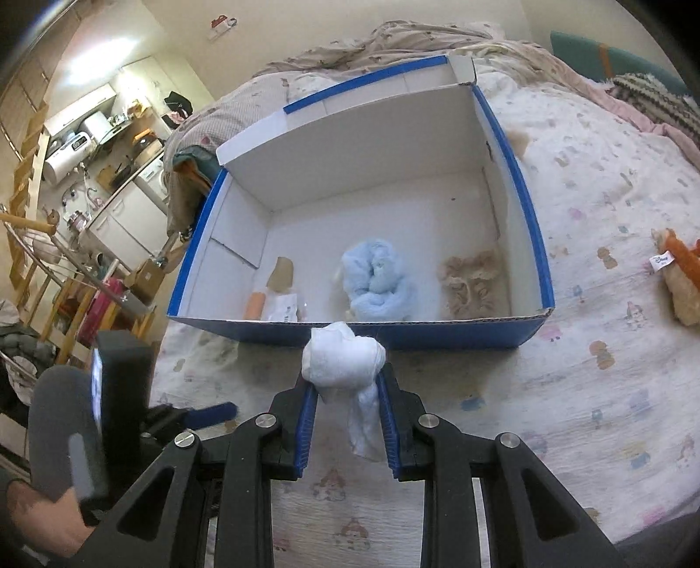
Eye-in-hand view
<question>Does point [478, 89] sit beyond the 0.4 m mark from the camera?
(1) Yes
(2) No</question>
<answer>2</answer>
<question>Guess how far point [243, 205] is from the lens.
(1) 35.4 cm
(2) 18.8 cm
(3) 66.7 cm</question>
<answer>1</answer>
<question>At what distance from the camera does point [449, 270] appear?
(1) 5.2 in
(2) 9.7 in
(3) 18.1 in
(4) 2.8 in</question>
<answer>2</answer>
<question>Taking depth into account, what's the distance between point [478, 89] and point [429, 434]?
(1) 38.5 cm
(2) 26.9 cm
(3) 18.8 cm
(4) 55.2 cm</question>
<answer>2</answer>
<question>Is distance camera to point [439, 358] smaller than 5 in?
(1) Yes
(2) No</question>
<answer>2</answer>
